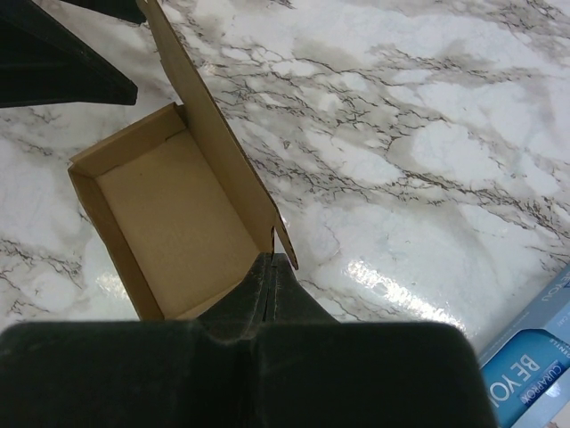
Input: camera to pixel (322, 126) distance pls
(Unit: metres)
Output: 0.26m
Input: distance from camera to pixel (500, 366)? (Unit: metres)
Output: 0.21m
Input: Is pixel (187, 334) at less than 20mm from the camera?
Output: no
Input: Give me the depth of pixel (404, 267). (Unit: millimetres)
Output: 240mm
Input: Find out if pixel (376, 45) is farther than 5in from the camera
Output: yes
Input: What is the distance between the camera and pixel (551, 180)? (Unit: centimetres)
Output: 25cm
